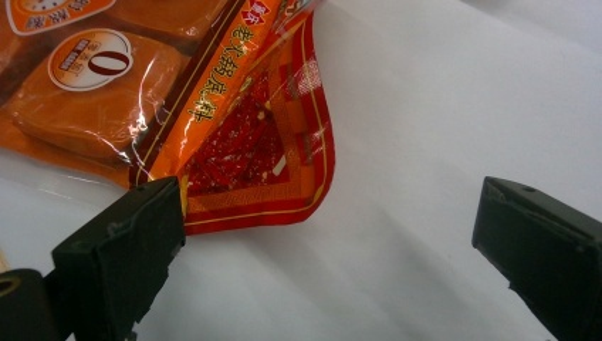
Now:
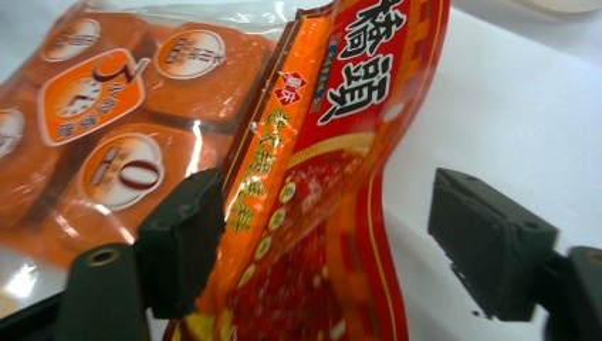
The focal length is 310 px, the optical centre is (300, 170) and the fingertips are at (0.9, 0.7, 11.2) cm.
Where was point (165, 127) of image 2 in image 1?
[134, 33]
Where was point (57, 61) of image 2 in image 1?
out of view
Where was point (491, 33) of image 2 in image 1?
out of view
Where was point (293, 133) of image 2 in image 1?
[255, 47]
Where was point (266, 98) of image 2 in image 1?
[232, 17]
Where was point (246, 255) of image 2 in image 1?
[206, 136]
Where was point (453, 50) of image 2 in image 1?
[397, 6]
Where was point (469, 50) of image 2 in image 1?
[412, 6]
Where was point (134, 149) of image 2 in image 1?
[105, 42]
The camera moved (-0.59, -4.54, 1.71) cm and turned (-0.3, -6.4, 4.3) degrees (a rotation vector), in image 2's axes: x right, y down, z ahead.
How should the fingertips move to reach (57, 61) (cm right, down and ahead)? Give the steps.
In image 1: out of view, so can't triangulate
Estimated depth ≈ 16.7 cm
Right of the camera = (x - centre x) * depth / focal length = (57 - 300) * 16.7 / 310 = -13.1 cm
Down from the camera = (y - centre y) * depth / focal length = (61 - 170) * 16.7 / 310 = -5.9 cm
From the fingertips = (right, down, depth) - fingertips = (-13.1, -5.9, 16.7) - (0.9, 0.7, 11.2) = (-14.0, -6.6, 5.5) cm
Would the fingertips close on that exact spot? no
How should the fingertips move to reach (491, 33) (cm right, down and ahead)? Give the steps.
In image 1: out of view, so can't triangulate
Estimated depth ≈ 17.0 cm
Right of the camera ≈ 10.6 cm
Down from the camera ≈ -7.6 cm
From the fingertips = (right, down, depth) - fingertips = (10.6, -7.6, 17.0) - (0.9, 0.7, 11.2) = (9.7, -8.3, 5.8) cm
Would the fingertips close on that exact spot? no
